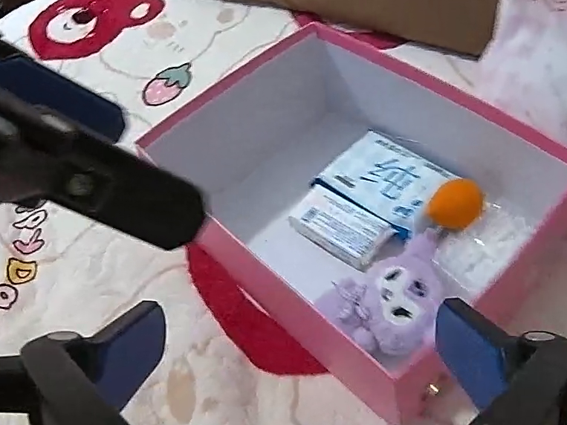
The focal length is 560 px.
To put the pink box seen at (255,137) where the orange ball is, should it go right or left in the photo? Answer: right
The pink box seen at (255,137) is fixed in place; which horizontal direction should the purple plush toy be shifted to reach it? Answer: left
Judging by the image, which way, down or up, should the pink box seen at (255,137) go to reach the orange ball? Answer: down
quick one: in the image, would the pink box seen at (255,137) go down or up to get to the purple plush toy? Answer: down
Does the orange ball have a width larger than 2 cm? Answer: yes
